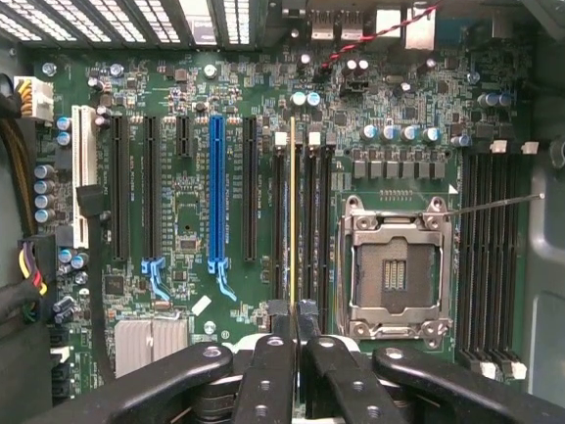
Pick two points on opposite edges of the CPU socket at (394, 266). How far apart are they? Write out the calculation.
Real size: about 8.4 cm
Endpoints: (394, 212), (394, 339)
Apparent size = 339 - 212 = 127 px
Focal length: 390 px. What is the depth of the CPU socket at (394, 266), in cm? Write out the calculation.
Distance = focal length * real size / apparent size = 390 * 8.4 / 127 = 25.8 cm
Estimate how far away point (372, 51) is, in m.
0.246
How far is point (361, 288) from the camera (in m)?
0.252
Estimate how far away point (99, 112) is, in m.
0.232
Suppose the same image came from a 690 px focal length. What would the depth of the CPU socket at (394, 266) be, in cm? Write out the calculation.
Distance = focal length * real size / apparent size = 690 * 8.4 / 127 = 45.6 cm
